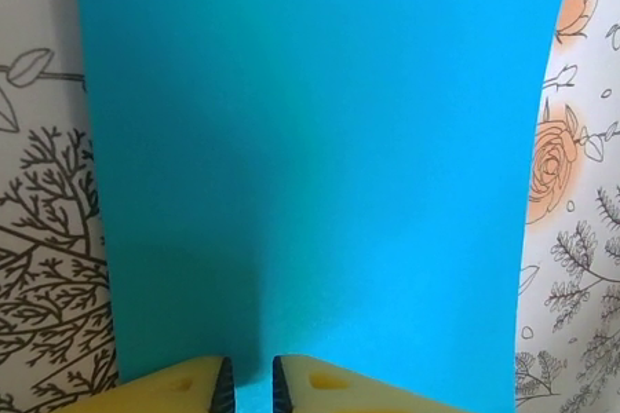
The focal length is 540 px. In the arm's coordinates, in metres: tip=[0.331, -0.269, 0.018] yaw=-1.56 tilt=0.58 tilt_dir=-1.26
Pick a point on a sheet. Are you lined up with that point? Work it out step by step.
Sheet: at (321, 124)
Where the gripper would land: (247, 373)
Offset right in the picture: about 0.013 m
Offset up in the picture: about 0.044 m
Picture right, in the arm's axes = (cos(yaw), sin(yaw)) = (cos(-1.56), sin(-1.56)) = (0.011, -1.000)
Picture up, in the arm's axes = (-sin(yaw), cos(yaw)) = (1.000, 0.011)
Move = offset right * picture right + offset up * picture up = 0.013 * (0.011, -1.000) + 0.044 * (1.000, 0.011) = (0.044, -0.013) m
Goal = tip + move = (0.331, -0.269) + (0.044, -0.013) = (0.375, -0.282) m
Distance to move = sqrt(0.044^2 + (-0.013)^2) = 0.046 m
Lined up (within 0.02 m)? 0.046 >= 0.02, so no
